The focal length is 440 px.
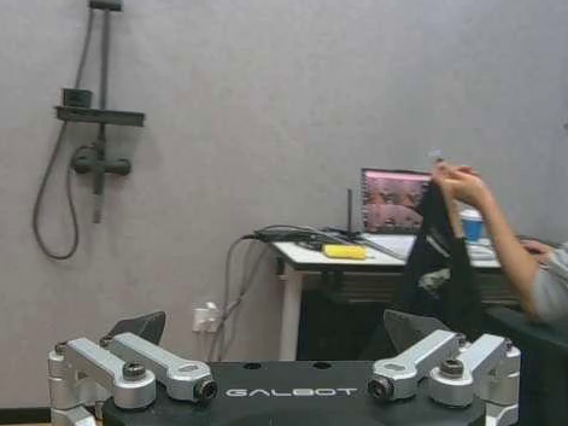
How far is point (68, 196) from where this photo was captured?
1430mm

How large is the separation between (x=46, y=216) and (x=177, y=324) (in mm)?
606

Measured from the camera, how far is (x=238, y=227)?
1.614 metres

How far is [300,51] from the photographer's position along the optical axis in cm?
159.1

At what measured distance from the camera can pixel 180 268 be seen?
1.576 meters

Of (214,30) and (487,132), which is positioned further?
(487,132)

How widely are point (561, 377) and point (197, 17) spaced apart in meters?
1.414

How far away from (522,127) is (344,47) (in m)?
0.852

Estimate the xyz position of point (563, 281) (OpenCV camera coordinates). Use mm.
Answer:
(531, 130, 886)

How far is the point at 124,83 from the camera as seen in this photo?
1436 millimetres

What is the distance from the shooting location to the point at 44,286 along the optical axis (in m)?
1.458

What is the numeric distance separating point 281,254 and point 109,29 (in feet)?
3.011

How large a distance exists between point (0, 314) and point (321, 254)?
1126 millimetres

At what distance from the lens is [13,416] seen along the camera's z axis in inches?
59.15

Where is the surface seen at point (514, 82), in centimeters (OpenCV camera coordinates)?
(93.9, -53.5, 186.1)

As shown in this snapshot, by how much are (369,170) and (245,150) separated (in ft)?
1.454

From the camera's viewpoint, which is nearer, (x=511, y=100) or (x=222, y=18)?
(x=222, y=18)

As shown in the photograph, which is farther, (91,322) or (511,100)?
(511,100)

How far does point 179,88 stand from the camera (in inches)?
58.60

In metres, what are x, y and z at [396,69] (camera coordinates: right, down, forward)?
(0.427, -0.552, 1.707)

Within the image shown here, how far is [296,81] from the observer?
160.2cm
